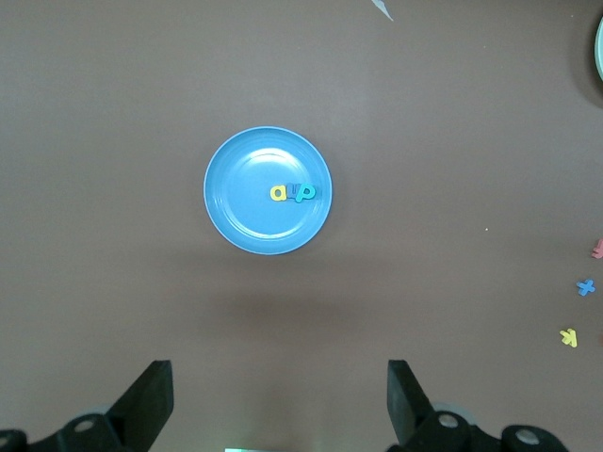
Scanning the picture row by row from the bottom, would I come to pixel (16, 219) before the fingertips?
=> no
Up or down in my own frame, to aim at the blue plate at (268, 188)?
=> up
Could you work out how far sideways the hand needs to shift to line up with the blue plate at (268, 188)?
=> left 47 millimetres
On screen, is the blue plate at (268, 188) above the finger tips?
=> yes
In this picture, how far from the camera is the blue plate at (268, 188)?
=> approximately 580 millimetres
